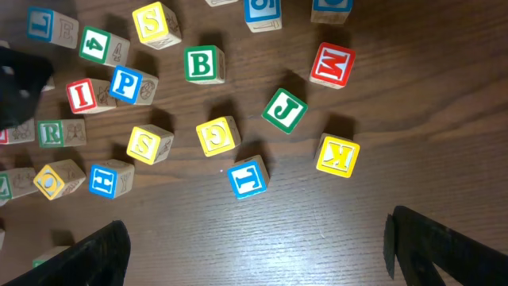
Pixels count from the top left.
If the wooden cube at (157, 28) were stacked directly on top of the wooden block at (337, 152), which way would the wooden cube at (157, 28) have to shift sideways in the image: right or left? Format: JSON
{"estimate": "right"}
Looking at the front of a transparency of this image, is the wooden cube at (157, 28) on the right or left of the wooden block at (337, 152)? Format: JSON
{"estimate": "left"}
